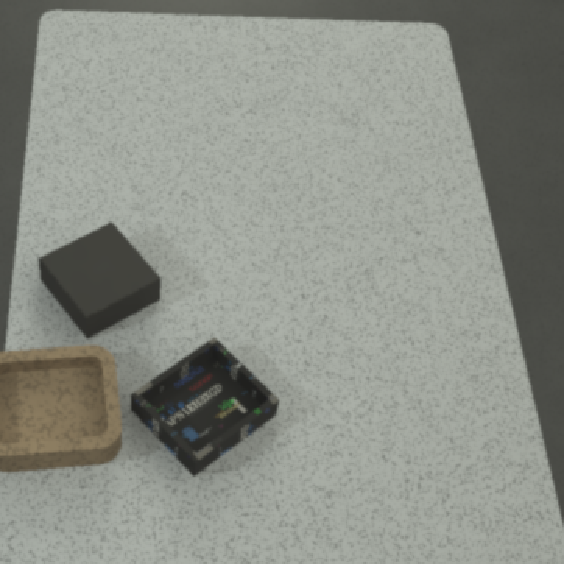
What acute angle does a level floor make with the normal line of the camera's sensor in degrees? 51 deg
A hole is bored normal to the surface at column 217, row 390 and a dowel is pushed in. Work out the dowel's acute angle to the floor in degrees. 90 deg
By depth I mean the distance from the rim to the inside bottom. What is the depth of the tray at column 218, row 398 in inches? 0.6 inches
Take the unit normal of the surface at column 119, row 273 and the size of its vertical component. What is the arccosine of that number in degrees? 0 deg
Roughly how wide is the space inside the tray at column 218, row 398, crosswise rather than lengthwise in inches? 2.1 inches
